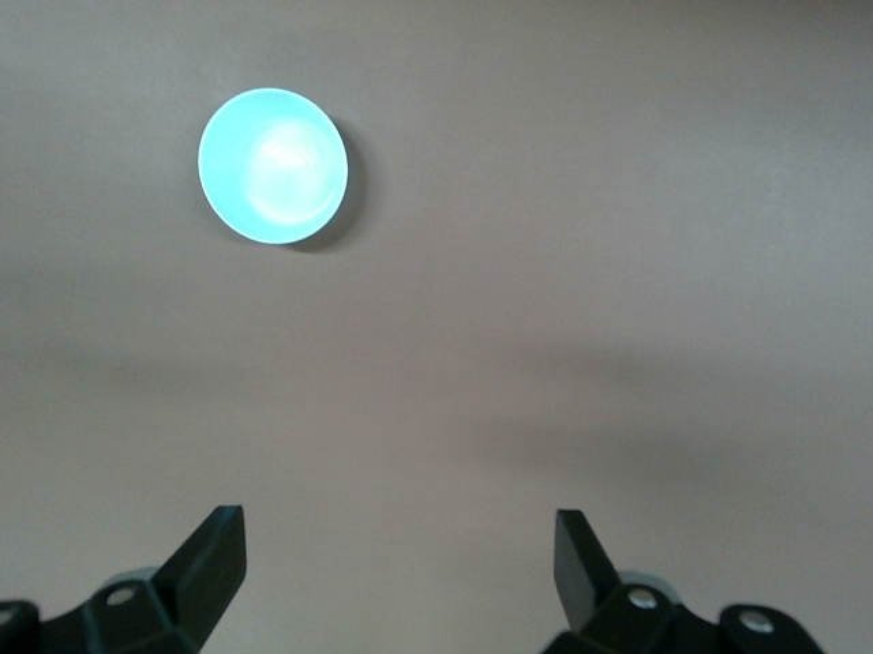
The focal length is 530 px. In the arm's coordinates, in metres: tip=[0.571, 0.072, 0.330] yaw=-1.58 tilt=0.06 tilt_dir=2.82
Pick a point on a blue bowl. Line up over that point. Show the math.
Blue bowl: pixel (270, 157)
Going straight down, the gripper lands at: (431, 331)
Offset right in the image ≈ -0.136 m
Offset up in the image ≈ 0.157 m
Image right, in the arm's axes = (cos(yaw), sin(yaw)) = (cos(-1.58), sin(-1.58)) = (-0.009, -1.000)
Image up, in the arm's axes = (-sin(yaw), cos(yaw)) = (1.000, -0.009)
Move = offset right × image right + offset up × image up = -0.136 × (-0.009, -1.000) + 0.157 × (1.000, -0.009) = (0.158, 0.135) m
Target = tip + move = (0.571, 0.072) + (0.158, 0.135) = (0.729, 0.207) m
Distance to move = √(0.158² + 0.135²) = 0.208 m
Already lined up (within 0.02 m)? 0.208 ≥ 0.02, so no
